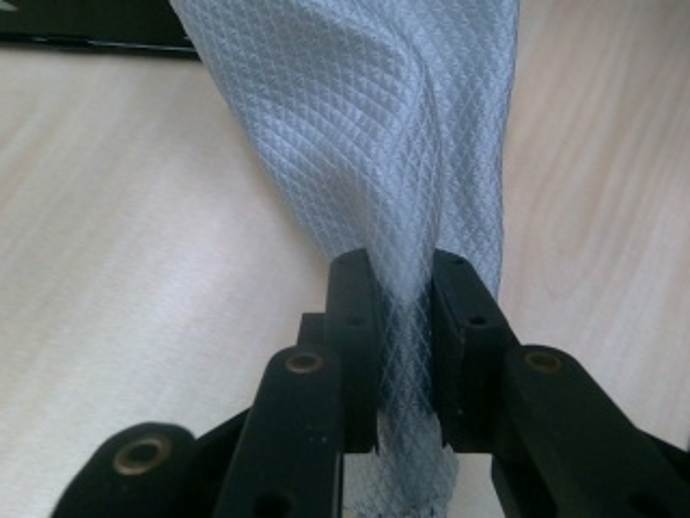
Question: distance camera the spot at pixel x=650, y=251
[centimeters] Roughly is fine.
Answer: 15 centimeters

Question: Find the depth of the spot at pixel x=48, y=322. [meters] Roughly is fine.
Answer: 0.12 meters

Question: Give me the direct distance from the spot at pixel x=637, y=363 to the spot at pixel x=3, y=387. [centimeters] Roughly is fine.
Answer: 17 centimeters

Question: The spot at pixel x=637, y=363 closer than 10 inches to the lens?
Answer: Yes

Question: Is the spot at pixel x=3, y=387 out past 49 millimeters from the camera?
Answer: Yes

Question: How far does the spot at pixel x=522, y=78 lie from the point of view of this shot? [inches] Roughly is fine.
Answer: 6 inches

